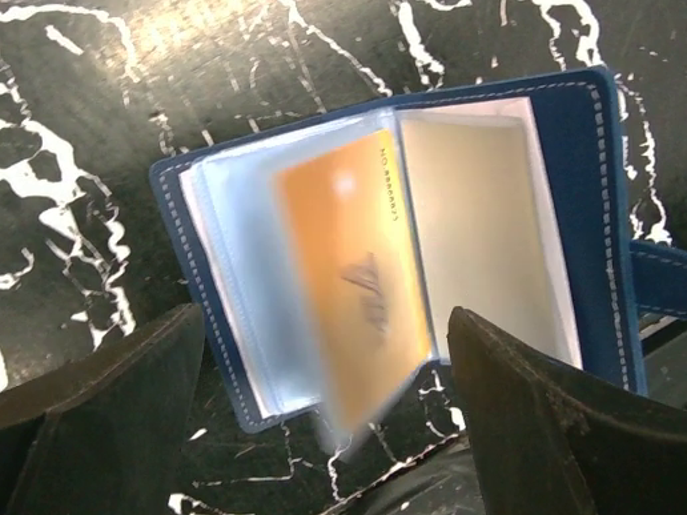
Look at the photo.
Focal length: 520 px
which closer to fingertip, the navy strap or the tan card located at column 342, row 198 Answer: The closer one is the tan card.
